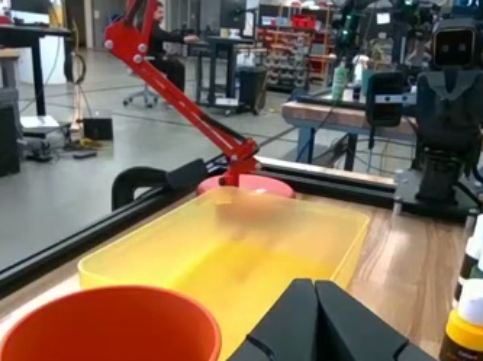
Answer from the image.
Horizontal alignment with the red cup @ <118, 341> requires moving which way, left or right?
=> Left
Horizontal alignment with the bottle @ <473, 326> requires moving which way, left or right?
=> Right
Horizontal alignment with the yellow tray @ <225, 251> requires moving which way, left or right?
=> Left
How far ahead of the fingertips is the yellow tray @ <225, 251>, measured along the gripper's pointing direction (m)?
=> 0.41 m
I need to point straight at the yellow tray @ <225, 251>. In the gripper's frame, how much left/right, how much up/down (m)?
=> Left: 0.06 m; down: 0.15 m
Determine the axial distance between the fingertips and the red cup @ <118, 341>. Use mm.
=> 103 mm
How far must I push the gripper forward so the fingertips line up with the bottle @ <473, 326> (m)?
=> 0.17 m
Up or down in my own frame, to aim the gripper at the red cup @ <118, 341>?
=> Down
